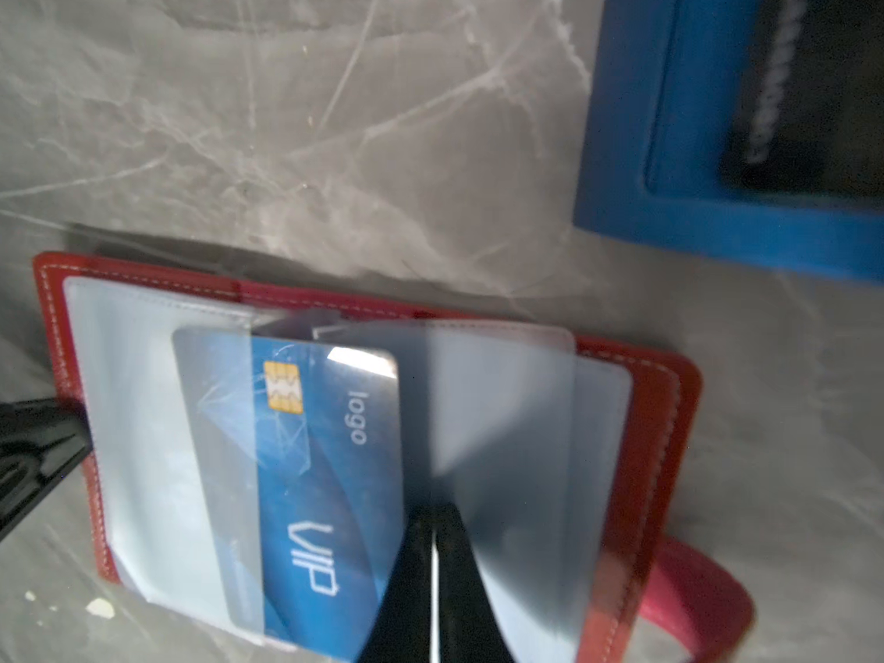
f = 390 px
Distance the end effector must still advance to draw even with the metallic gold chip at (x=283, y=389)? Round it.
1 centimeter
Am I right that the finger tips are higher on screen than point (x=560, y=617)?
yes
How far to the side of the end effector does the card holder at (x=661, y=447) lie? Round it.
5 centimeters to the right
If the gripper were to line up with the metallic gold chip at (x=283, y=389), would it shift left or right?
left
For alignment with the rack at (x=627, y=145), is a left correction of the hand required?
no
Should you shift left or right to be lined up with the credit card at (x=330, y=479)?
left
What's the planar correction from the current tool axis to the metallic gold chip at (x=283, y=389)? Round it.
3 centimeters to the left, 3 centimeters up
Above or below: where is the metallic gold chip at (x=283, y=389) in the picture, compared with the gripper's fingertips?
above
